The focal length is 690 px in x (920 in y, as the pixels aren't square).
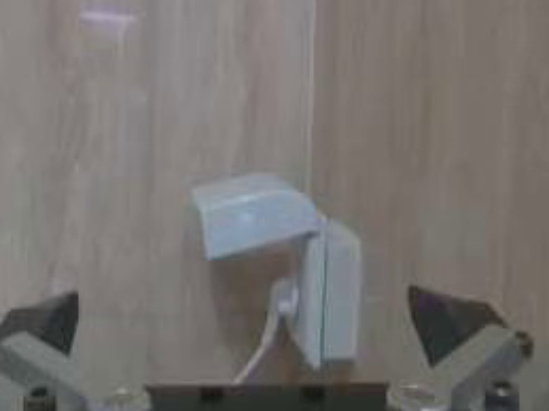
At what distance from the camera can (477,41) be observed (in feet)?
1.513

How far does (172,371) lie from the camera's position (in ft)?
2.424

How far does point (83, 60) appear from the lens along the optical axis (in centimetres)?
69.8

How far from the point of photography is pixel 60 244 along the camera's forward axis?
0.700 meters

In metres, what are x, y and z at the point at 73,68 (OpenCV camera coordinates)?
(-0.212, -0.108, 0.695)

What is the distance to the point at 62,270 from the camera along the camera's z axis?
0.702 meters

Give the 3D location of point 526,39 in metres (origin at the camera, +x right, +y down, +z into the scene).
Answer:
(0.148, -0.075, 0.413)

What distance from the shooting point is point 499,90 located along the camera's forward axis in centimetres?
44.2

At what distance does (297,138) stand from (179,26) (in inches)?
6.30

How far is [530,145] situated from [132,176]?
1.404ft

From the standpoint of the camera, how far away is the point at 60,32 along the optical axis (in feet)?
2.263

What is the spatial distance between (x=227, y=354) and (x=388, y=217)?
9.52 inches

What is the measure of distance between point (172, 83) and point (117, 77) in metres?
0.059

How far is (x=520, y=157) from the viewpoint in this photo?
0.422m

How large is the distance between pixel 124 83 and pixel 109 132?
0.136 feet

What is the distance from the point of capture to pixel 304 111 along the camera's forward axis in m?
0.764

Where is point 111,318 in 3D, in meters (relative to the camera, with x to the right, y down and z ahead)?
(-0.172, 0.087, 0.716)
